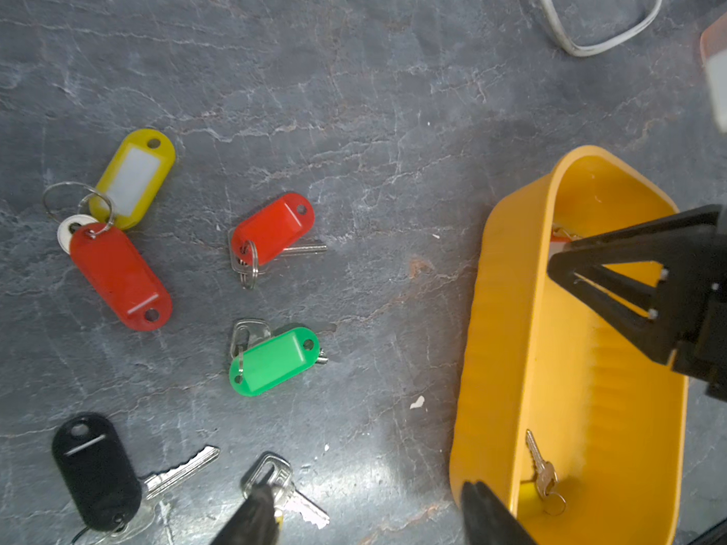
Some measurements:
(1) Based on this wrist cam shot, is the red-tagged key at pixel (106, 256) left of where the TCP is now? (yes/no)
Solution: yes
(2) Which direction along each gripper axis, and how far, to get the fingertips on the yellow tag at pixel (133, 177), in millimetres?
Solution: left 106 millimetres; up 65 millimetres; forward 100 millimetres
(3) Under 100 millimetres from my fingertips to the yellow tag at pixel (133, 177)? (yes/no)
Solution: no
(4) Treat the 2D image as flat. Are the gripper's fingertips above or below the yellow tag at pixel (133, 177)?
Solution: below
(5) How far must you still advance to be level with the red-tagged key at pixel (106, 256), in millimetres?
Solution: ~78 millimetres
